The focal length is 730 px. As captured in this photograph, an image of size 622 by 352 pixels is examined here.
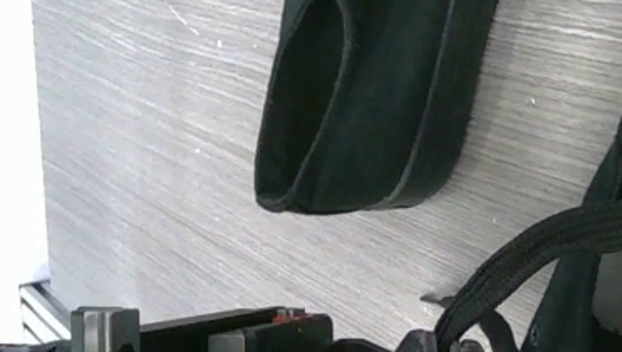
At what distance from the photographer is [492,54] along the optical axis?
0.951 ft

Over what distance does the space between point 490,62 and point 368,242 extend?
117 mm

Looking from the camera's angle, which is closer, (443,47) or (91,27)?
(443,47)

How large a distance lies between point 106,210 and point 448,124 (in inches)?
15.41

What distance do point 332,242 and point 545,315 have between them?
0.590 feet

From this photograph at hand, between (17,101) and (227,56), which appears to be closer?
(227,56)

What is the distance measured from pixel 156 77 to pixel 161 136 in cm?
3.9

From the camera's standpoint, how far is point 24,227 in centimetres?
80.1

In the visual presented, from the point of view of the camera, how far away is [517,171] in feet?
0.94

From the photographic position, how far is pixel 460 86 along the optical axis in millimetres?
289

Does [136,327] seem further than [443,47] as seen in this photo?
No

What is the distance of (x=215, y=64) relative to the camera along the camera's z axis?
45.8 cm

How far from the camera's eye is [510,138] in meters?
0.29

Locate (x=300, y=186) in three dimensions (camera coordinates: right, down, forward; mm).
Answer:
(-3, 5, 290)

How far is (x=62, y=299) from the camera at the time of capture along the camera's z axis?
28.81 inches

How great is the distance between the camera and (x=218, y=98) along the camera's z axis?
460mm

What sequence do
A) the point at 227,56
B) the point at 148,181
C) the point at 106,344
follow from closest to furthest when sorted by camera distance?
the point at 106,344 < the point at 227,56 < the point at 148,181

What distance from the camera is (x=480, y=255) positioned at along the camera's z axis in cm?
30.7

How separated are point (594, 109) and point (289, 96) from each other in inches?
4.70

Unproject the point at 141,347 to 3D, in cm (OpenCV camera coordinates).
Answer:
(-3.7, 3.8, 16.7)

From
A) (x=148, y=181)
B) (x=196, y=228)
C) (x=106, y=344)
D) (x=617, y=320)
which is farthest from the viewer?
(x=148, y=181)

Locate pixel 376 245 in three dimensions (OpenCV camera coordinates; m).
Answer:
(0.033, 0.035, 0.361)

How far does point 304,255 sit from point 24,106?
414 mm
